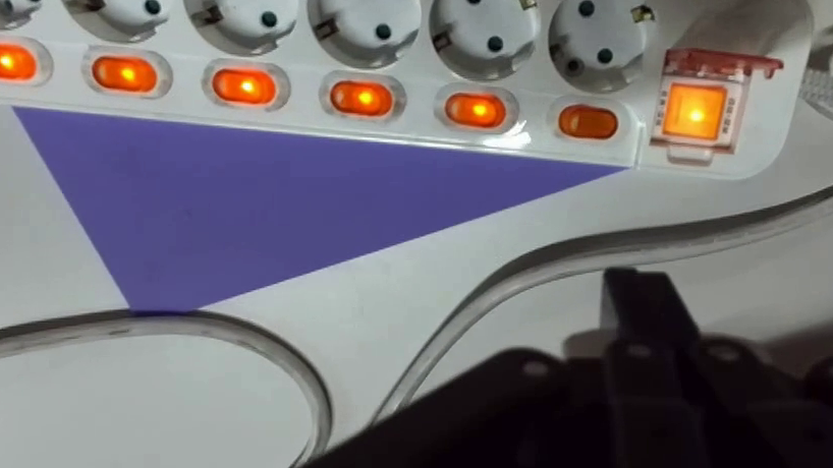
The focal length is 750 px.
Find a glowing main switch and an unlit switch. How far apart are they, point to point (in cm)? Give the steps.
Glowing main switch: at (695, 111), depth ≈ 27.3 cm
Unlit switch: at (588, 120), depth ≈ 27.8 cm
Offset in the image plane ≈ 3.9 cm
Depth offset = 27.8 − 27.3 = 0.5 cm
Total distance = √(offset in the image plane² + depth offset²) = √(3.9² + 0.5²) = 3.9 cm
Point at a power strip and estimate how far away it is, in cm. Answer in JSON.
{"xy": [347, 36], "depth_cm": 27.8}
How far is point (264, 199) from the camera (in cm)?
32.6
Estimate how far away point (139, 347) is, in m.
0.349
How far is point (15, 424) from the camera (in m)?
0.364
